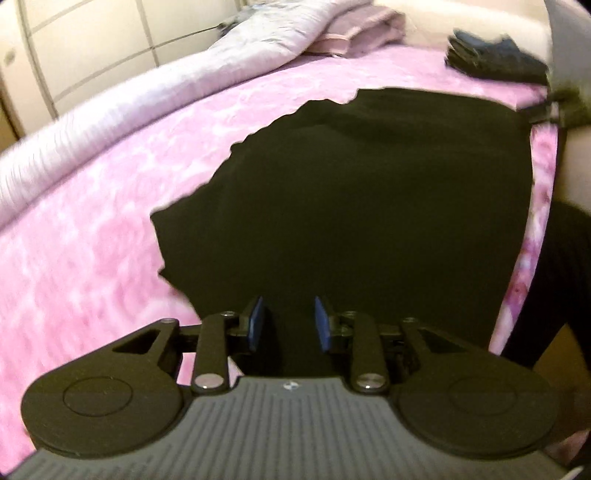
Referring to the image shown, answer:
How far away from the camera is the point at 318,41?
2.902 feet

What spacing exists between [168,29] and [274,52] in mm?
1573

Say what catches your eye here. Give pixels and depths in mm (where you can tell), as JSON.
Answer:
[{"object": "black garment", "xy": [369, 192]}, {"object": "dark-clad leg", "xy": [554, 281]}, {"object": "rolled pale lilac duvet", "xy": [122, 96], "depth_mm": 605}, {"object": "pink bed cover", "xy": [92, 207]}]

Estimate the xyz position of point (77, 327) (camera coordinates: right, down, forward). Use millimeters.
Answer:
(-217, 89, 206)

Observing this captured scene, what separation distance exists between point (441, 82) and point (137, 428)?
2.501ft

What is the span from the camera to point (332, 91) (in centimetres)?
55.0

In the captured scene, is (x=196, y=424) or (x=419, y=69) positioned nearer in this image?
(x=196, y=424)

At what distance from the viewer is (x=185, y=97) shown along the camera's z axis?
2.196 feet

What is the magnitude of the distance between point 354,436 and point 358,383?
0.059ft

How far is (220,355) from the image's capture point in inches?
2.95

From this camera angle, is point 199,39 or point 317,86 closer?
point 317,86

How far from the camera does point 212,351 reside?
7.6 centimetres

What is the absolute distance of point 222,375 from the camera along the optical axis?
2.55 inches

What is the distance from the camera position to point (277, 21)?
88.0 cm

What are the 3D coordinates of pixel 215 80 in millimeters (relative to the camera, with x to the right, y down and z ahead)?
(-229, -468, 699)

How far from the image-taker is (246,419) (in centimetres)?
5.0

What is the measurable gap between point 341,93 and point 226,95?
341 millimetres

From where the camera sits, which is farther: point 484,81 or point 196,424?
point 484,81
